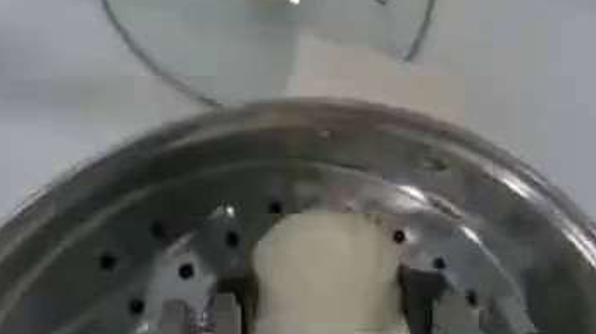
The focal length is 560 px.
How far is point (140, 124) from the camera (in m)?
0.409
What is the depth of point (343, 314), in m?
0.178
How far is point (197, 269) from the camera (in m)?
0.247
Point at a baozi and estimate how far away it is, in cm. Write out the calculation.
Pixel: (317, 274)
Edge pixels: (256, 276), (399, 273)
Apparent span = √((399 − 256)² + (276 − 273)²) = 143 px
Real span ≈ 4.8 cm
Distance = focal length × real span / apparent span = 560 × 4.8 / 143 = 18.8 cm
